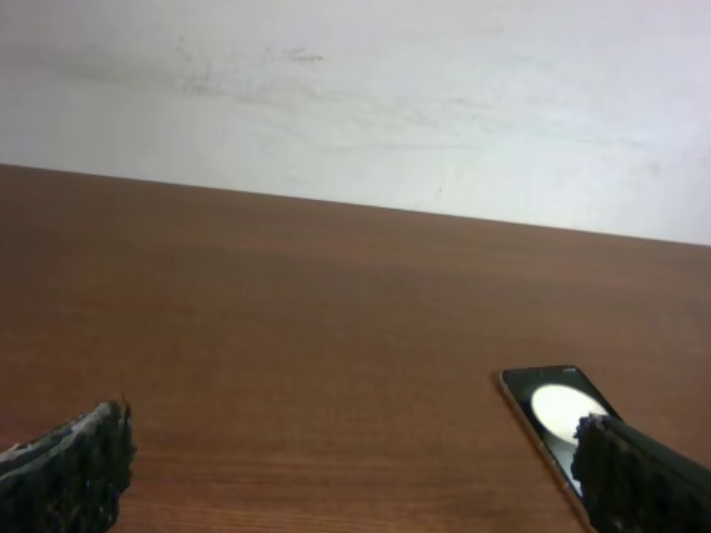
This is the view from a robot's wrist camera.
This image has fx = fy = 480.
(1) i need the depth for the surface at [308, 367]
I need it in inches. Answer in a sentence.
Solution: The surface at [308, 367] is at a depth of 14.1 in.
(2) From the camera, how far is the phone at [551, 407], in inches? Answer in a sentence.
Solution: In this image, the depth of the phone at [551, 407] is roughly 13.4 in.
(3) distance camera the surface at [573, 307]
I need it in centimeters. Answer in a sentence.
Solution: The surface at [573, 307] lies at roughly 47.5 cm from the camera.
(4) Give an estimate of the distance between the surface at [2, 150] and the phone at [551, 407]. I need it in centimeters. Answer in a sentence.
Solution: A string stretched from the surface at [2, 150] to the phone at [551, 407] would measure 67.0 cm.
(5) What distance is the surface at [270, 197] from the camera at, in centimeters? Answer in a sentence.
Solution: The surface at [270, 197] has a depth from the camera of 61.2 cm.
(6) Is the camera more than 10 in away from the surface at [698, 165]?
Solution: yes
